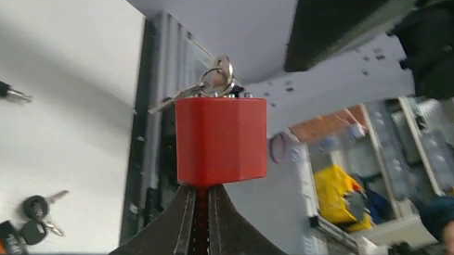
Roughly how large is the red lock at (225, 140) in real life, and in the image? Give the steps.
Physical size ≈ 3.3 cm
Edge pixels: (176, 142), (266, 140)
Size in the image = √((266 - 176)² + (142 - 140)²) = 90 px
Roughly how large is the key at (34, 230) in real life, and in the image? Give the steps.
Physical size ≈ 2.1 cm
Edge pixels: (25, 240), (42, 223)
Size in the image = √((42 - 25)² + (240 - 223)²) = 24 px
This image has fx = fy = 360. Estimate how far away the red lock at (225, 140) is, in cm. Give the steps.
Distance from the camera = focal length × physical size / size in the image = 360 × 3.3 / 90 = 13.2 cm
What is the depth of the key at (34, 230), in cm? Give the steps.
Distance from the camera = focal length × physical size / size in the image = 360 × 2.1 / 24 = 31.5 cm
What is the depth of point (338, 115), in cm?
87.9
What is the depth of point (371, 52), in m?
0.410
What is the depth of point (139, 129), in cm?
55.2
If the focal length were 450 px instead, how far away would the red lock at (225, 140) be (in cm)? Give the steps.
Distance from the camera = focal length × physical size / size in the image = 450 × 3.3 / 90 = 16.5 cm
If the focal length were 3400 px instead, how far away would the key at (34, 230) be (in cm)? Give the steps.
Distance from the camera = focal length × physical size / size in the image = 3400 × 2.1 / 24 = 297.5 cm
